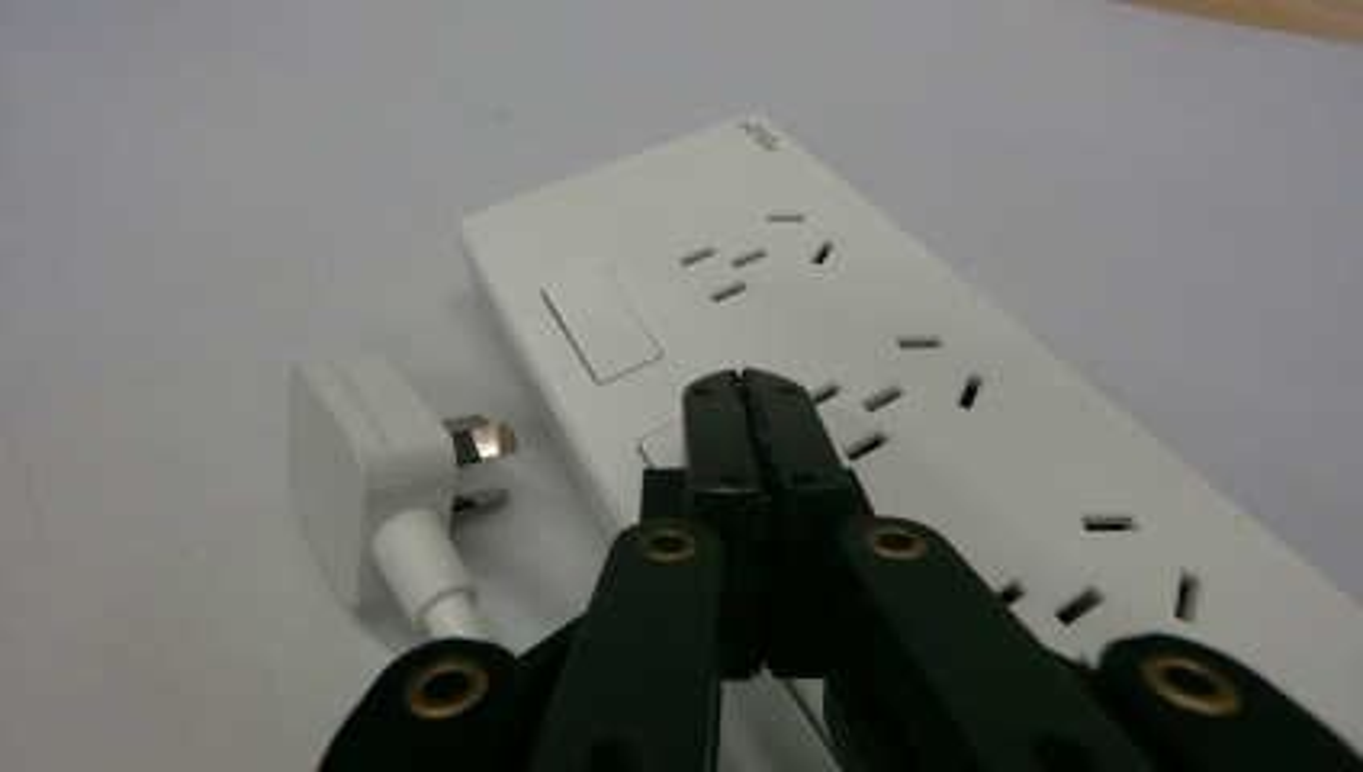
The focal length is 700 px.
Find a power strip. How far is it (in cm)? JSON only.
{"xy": [702, 262], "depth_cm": 14.8}
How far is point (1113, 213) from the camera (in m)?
0.188
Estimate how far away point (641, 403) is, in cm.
12.6
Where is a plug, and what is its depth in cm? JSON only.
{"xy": [377, 455], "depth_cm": 10.6}
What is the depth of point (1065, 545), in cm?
10.5
